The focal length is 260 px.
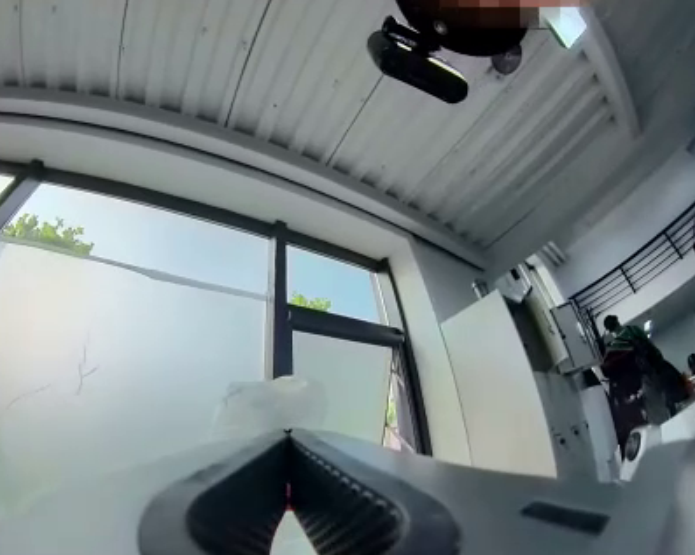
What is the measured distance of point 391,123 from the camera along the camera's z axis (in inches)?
61.72

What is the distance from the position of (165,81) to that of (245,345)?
152.2 cm

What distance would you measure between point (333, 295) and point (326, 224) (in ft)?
1.552

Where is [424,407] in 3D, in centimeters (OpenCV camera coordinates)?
(47.8, 74.7, 146.6)

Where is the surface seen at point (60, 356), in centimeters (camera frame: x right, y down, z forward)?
(-109.1, 29.4, 60.9)

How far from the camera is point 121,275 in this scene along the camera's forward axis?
3.100ft

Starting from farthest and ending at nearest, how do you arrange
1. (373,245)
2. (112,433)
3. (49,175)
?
(373,245)
(49,175)
(112,433)

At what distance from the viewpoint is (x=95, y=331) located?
29.54 inches

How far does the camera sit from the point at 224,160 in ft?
4.412

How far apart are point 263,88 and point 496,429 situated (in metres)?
2.102

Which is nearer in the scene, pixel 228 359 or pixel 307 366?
pixel 228 359

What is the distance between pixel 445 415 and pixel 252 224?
1.602 metres

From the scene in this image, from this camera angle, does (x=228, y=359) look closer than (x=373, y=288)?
Yes

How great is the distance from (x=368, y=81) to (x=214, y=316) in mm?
1520

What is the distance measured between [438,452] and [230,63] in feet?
7.768

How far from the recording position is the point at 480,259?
2.544 metres

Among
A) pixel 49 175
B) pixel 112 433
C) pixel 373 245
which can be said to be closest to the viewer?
pixel 112 433

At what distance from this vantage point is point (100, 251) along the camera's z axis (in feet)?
3.064

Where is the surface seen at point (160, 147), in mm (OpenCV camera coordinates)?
(-966, -737, 1121)

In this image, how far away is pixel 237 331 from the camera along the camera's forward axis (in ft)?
3.801

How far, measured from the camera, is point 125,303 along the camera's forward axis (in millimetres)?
894

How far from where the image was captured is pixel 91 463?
50.4cm

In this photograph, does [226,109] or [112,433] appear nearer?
[112,433]
